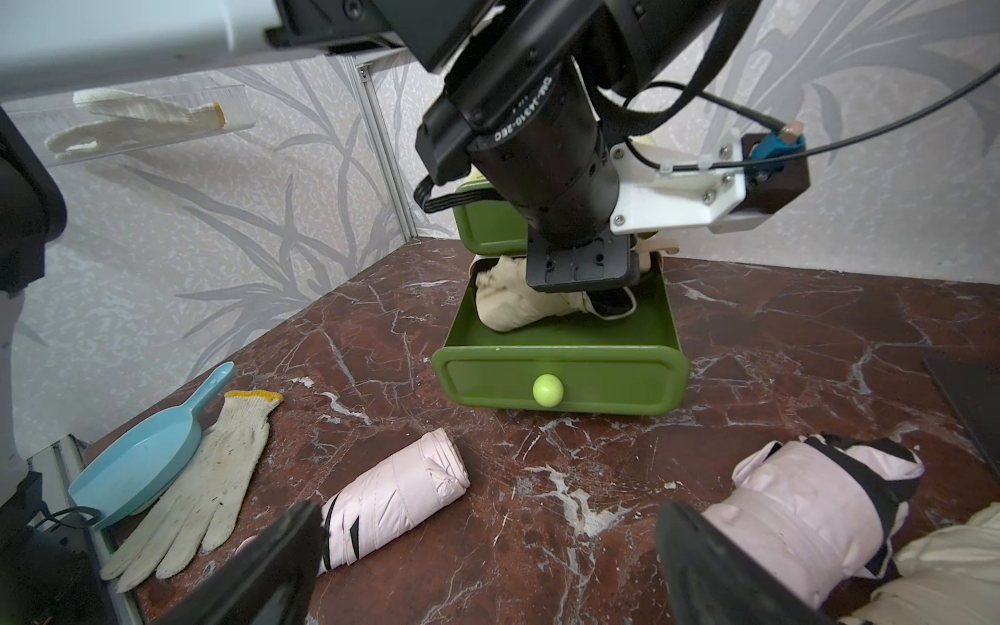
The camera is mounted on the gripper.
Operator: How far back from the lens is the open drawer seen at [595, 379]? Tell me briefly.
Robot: 0.274 meters or so.
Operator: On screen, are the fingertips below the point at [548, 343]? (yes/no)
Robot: Yes.
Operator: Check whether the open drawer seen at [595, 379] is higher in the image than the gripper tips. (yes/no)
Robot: Yes.
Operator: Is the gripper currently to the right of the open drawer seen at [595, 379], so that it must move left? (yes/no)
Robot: No
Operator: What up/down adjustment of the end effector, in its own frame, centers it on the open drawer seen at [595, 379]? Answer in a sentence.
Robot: For the arm to point straight at the open drawer seen at [595, 379], its up/down shift in the gripper's frame is 0.076 meters down.
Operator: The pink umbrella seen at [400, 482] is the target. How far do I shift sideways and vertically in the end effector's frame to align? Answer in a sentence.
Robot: The gripper should go 0.079 meters left and 0.170 meters down.
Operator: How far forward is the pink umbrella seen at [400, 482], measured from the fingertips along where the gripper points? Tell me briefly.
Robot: 0.150 meters more.
